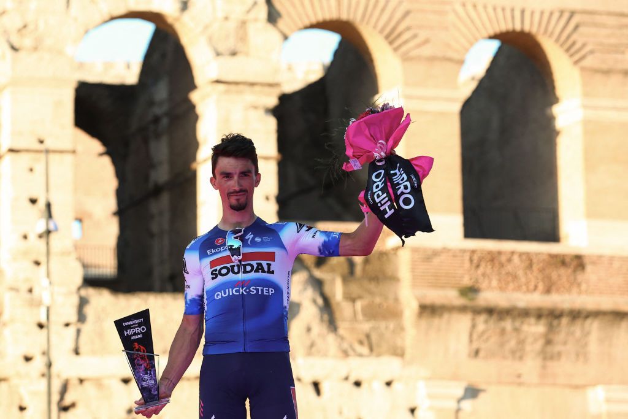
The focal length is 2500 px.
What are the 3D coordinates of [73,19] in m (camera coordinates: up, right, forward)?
(2.36, -2.99, 31.07)

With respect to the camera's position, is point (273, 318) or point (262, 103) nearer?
point (273, 318)

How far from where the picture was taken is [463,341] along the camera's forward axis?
32390 mm

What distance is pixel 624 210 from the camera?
112 feet

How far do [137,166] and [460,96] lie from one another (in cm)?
733

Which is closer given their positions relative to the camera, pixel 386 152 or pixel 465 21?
pixel 386 152

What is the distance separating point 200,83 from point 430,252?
3.69 m

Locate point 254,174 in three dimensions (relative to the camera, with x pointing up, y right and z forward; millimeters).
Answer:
(165, -279, 11795)

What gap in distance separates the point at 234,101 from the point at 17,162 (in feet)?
10.2

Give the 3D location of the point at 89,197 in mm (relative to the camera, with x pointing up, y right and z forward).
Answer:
(265, -5097, 56921)

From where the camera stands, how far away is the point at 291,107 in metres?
38.8

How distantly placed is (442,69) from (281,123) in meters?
5.91

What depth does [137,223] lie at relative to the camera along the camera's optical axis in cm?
3851

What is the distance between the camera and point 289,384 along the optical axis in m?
11.3

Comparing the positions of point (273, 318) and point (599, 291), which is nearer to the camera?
point (273, 318)

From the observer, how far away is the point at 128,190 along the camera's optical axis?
40.0 metres

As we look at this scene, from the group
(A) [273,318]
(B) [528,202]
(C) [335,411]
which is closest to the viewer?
(A) [273,318]

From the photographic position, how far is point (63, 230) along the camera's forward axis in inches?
1201

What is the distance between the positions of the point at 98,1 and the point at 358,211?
7530 mm

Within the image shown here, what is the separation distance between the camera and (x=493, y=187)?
124 ft

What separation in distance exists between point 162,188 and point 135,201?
2.10 meters

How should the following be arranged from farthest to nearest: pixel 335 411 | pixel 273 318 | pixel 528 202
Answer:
pixel 528 202, pixel 335 411, pixel 273 318

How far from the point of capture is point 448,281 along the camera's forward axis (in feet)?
106
